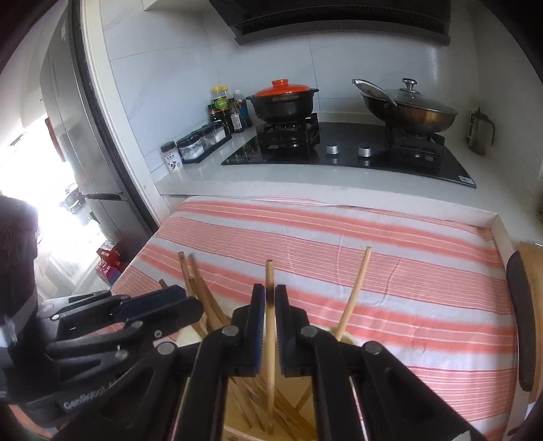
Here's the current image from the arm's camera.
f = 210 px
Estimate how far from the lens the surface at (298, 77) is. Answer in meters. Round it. 0.72
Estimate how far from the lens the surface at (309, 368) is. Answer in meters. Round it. 0.06
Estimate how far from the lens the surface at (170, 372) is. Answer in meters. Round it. 0.05
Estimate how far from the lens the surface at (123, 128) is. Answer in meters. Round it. 0.48
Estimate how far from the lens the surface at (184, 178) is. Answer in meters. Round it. 0.61
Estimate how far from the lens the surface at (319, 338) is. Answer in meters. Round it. 0.07
